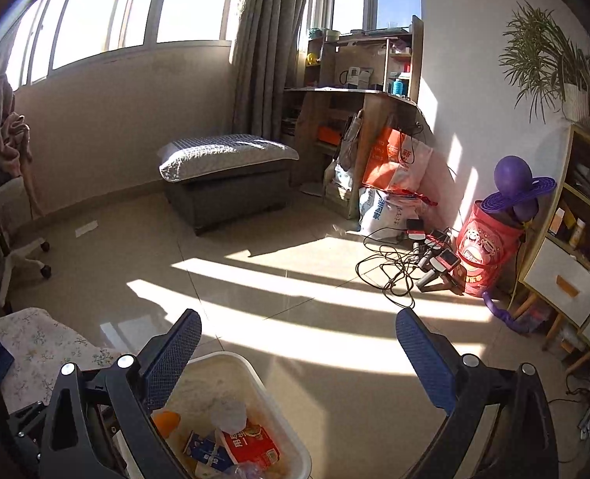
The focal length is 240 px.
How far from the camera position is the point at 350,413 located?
0.433 meters

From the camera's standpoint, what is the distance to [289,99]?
4.870 feet

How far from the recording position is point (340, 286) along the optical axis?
818 millimetres

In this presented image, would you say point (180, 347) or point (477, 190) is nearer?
point (180, 347)

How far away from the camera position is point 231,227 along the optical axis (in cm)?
112.1

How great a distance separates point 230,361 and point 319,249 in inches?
29.59

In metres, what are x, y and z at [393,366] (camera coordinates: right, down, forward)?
(0.265, 0.340, 0.543)

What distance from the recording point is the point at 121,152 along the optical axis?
1.215 meters

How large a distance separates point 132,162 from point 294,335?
1506 mm

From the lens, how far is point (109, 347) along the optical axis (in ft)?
1.626

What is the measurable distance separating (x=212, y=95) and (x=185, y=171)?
2.919 feet

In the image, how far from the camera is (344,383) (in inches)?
19.82

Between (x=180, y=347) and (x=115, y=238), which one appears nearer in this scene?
(x=180, y=347)

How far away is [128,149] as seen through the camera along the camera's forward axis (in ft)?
4.059

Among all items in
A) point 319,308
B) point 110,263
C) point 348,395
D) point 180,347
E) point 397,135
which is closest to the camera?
point 180,347

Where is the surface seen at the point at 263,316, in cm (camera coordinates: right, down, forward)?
(-9.5, 22.8, 68.4)

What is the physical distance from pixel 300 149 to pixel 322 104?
14.52 inches

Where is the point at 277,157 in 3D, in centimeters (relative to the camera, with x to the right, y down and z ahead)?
(-8.1, -38.6, 108.8)

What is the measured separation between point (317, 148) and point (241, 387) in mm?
1594

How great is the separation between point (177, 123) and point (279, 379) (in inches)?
62.74

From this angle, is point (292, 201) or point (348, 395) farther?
point (292, 201)

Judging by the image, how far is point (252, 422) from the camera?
1.128 feet

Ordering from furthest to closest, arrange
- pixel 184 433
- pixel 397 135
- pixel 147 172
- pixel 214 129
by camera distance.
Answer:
pixel 214 129 → pixel 147 172 → pixel 397 135 → pixel 184 433
